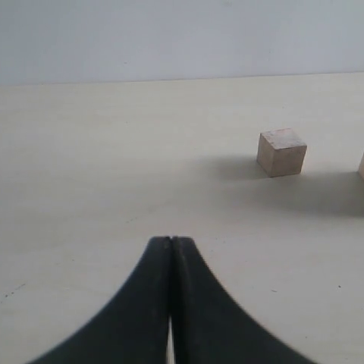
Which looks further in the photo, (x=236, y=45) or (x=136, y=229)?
(x=236, y=45)

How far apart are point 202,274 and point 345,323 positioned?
0.25 m

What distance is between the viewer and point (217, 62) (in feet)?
2.14

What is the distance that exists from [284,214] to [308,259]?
0.196ft

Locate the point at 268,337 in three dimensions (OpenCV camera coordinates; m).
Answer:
(0.015, 0.028, 0.070)

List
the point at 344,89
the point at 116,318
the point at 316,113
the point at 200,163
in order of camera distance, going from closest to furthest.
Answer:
the point at 116,318
the point at 200,163
the point at 316,113
the point at 344,89

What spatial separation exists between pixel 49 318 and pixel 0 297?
0.05 m

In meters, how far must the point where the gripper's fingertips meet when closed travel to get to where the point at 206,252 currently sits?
0.23

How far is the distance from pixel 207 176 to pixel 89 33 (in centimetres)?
33.4

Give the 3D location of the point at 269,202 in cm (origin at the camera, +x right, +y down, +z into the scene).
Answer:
(9.4, 2.2, 40.5)

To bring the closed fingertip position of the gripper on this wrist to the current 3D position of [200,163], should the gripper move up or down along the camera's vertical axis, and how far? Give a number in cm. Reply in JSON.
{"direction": "up", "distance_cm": 4.8}

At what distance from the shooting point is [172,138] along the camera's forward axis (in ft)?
1.66

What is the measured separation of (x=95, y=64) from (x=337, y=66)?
43.2 cm

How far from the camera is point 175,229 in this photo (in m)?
0.37

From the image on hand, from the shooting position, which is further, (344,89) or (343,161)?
(344,89)

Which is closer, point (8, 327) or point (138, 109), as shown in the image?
point (8, 327)

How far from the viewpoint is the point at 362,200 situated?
0.41 meters

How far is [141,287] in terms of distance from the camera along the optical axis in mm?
86

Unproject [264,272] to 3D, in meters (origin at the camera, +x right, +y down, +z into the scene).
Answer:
(0.072, 0.079, 0.333)

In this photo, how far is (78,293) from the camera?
31.3 centimetres

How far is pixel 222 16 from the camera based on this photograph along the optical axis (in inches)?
23.70

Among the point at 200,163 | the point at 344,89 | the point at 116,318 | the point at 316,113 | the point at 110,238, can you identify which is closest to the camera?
the point at 116,318

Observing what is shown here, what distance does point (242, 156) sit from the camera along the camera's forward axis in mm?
474

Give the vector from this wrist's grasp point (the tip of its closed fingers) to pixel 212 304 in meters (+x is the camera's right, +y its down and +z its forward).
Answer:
(0.008, -0.001, -0.041)

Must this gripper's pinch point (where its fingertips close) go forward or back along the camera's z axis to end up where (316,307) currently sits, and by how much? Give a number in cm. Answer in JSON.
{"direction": "forward", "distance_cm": 18.7}

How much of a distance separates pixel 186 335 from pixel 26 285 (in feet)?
0.95

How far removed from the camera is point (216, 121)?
544 mm
